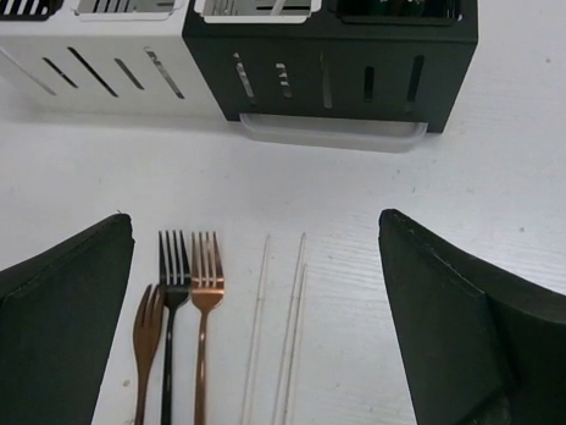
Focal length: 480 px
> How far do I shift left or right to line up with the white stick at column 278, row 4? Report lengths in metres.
Right 0.011 metres
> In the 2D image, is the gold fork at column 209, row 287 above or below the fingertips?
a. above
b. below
b. below
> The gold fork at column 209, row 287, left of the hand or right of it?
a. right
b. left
b. left
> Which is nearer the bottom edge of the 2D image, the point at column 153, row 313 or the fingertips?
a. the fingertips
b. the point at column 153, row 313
b. the point at column 153, row 313
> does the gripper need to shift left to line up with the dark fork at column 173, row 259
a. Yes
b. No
a. Yes
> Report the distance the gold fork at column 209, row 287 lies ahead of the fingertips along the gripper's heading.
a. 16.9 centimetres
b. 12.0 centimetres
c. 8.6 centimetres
c. 8.6 centimetres
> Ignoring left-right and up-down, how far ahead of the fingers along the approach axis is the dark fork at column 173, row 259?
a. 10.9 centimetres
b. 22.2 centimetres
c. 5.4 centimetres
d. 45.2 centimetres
a. 10.9 centimetres
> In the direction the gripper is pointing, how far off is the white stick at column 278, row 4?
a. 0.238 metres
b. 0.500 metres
a. 0.238 metres
